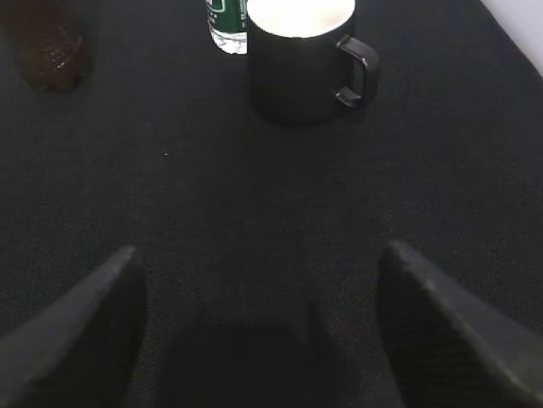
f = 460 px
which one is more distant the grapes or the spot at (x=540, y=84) I can't see the grapes here.
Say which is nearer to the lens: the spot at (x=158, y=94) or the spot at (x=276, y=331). The spot at (x=276, y=331) is nearer the lens.
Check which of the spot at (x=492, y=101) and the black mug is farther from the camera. Looks like the spot at (x=492, y=101).
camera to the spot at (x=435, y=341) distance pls I'd estimate 3.5 inches.
